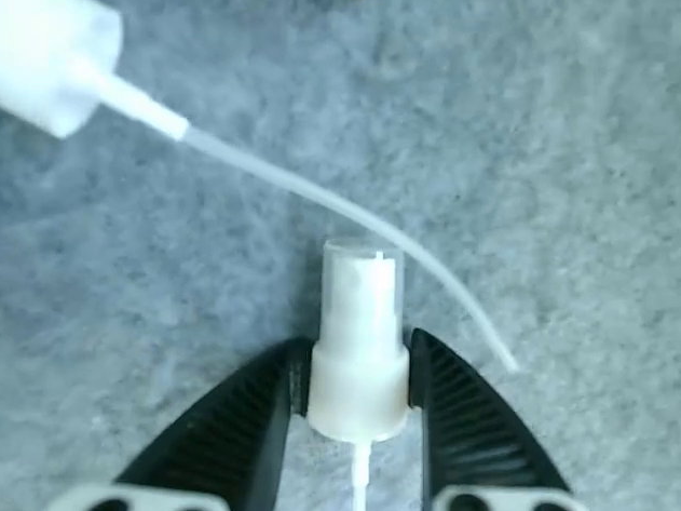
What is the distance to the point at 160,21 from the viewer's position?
95mm

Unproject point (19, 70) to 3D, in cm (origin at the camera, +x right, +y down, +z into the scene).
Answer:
(-4.9, -2.8, 7.6)

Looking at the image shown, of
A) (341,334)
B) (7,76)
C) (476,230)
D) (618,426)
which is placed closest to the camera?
(7,76)

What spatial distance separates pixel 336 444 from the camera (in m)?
0.126

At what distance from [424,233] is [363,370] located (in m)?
0.038

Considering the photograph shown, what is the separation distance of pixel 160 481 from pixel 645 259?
5.34 inches

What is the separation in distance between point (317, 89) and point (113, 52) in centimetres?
4.0

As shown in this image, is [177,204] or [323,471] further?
[323,471]

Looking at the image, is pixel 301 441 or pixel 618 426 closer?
pixel 301 441

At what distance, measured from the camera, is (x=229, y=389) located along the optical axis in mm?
99

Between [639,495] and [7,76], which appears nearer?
[7,76]

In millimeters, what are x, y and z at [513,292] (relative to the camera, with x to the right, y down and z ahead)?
(46, 10, 130)

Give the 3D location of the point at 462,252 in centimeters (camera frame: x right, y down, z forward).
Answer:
(3.1, -0.1, 12.3)

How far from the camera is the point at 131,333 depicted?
0.107 metres

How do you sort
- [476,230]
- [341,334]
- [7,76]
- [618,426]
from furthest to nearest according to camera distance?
[618,426]
[476,230]
[341,334]
[7,76]

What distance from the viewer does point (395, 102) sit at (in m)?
0.110

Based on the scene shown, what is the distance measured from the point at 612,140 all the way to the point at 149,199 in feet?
0.377

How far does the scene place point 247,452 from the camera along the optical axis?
0.280 ft

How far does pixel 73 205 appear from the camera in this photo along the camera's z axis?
9.9cm

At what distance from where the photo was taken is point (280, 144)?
0.106m

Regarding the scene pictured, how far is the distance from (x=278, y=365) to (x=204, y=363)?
0.020 m

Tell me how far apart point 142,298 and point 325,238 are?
0.042m

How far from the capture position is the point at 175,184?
0.337 ft
